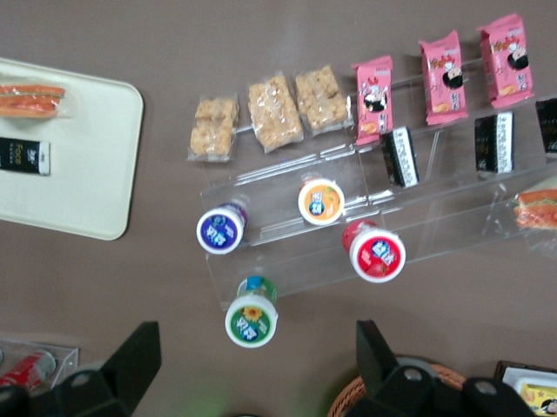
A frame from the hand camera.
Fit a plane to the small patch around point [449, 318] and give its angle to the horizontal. roughly 0 degrees
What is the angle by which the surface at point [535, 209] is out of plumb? roughly 30 degrees
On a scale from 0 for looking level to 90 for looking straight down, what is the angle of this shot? roughly 82 degrees
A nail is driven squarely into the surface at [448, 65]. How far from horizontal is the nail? roughly 89 degrees
